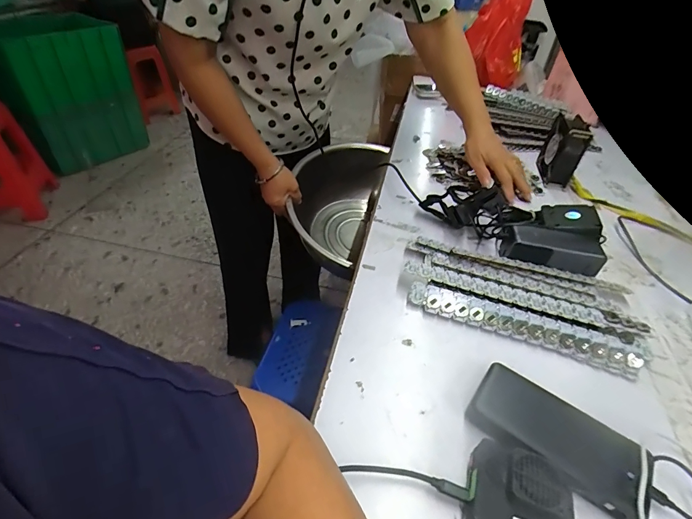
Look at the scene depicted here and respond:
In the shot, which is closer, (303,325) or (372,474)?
(372,474)

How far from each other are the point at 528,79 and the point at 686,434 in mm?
1059

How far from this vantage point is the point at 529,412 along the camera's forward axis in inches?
14.96

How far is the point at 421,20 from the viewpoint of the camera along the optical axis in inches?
28.76

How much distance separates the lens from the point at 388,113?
1.564 meters

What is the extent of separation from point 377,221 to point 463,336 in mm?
256

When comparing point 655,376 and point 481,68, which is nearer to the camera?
point 655,376

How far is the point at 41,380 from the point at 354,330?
344 millimetres

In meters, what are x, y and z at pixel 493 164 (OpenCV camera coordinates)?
(0.282, -0.181, 0.712)

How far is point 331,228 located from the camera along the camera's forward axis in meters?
0.934

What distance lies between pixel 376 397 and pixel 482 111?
0.627 m

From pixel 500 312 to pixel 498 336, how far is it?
0.102ft

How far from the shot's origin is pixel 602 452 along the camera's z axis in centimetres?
34.9

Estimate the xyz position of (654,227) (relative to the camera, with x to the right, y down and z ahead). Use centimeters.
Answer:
(57.8, -6.0, 70.4)

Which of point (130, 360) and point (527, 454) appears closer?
point (130, 360)

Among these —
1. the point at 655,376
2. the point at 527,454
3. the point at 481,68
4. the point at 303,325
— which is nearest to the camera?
the point at 527,454

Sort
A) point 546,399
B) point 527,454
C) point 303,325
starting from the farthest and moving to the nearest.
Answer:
point 303,325 > point 546,399 > point 527,454

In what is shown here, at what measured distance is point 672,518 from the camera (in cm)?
33.0

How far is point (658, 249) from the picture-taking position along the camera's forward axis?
0.644 m

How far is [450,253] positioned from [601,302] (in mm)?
207

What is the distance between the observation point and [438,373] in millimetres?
428

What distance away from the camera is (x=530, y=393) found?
0.396m

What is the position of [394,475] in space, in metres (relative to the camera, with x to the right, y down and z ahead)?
(0.043, 0.195, 0.334)
